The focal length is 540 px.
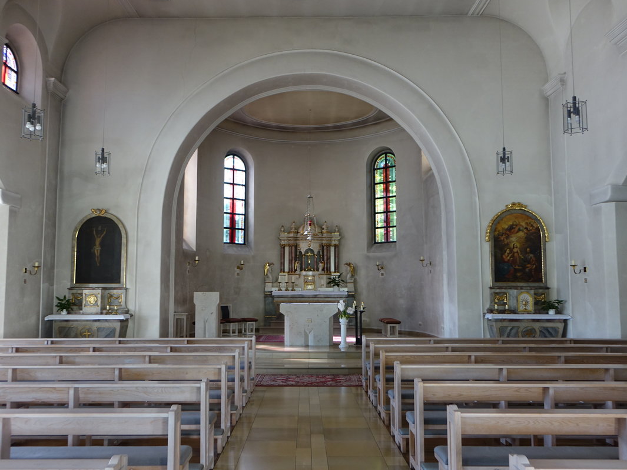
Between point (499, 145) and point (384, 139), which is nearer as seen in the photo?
point (499, 145)

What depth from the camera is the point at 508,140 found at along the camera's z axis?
11.2 m

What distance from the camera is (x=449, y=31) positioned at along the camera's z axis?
11.6m

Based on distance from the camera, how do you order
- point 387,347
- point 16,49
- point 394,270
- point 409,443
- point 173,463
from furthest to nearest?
point 394,270 > point 16,49 > point 387,347 > point 409,443 > point 173,463

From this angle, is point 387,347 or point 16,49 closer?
point 387,347

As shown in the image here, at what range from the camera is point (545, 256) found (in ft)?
35.4

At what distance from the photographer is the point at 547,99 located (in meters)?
11.3

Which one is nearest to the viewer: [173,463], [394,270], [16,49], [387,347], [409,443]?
[173,463]

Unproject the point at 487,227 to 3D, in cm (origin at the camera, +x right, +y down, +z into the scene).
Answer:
(353, -14, 1094)

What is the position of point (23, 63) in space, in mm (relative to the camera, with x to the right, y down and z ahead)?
(-5576, -3297, 10241)

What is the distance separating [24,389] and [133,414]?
1203 millimetres

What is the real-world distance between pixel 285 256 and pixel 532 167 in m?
8.96

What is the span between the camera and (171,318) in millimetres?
11646

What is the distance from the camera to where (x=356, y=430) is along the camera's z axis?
5.67 metres

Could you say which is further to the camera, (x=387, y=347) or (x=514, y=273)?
(x=514, y=273)

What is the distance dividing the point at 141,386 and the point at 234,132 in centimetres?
1488

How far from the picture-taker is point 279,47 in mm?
11554

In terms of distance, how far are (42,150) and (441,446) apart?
9.77 meters

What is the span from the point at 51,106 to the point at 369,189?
1032 centimetres

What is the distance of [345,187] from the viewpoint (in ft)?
60.2

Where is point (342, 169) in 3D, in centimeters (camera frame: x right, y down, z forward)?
(99, -227, 1846)

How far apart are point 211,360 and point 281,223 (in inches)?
511

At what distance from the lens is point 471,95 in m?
11.4
